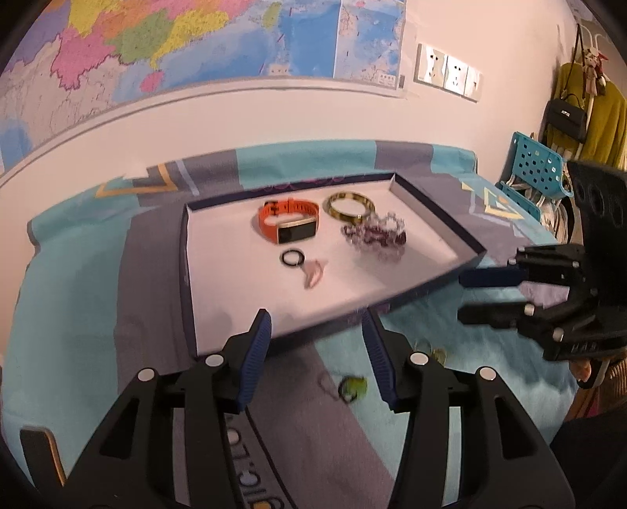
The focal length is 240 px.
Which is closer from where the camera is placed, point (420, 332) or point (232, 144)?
point (420, 332)

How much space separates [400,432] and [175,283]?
226mm

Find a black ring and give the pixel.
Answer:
[292,259]

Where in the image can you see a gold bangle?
(349, 206)

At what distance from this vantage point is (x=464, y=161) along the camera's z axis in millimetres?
532

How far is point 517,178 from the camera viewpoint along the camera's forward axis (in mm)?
659

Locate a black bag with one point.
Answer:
(568,118)

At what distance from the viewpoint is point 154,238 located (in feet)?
0.785

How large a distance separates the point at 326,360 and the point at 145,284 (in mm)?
183

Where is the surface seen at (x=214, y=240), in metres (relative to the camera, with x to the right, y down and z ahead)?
(-0.109, -0.013, 0.245)

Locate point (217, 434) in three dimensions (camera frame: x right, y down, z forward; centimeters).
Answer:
(-2.5, 4.6, 4.4)

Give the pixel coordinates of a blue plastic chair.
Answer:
[537, 168]

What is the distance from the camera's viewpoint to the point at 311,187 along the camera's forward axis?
0.995 ft

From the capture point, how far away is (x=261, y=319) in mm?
106

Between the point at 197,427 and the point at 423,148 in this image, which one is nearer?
the point at 197,427

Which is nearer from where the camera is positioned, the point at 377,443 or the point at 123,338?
the point at 377,443

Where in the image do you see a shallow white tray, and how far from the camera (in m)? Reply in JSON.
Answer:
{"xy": [220, 298], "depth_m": 0.194}

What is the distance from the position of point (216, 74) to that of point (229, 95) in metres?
0.041

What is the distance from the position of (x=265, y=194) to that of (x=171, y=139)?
0.598ft

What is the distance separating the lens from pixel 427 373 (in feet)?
0.220

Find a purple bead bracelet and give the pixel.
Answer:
(374, 235)

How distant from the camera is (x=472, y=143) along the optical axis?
536mm

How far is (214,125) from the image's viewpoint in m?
0.301
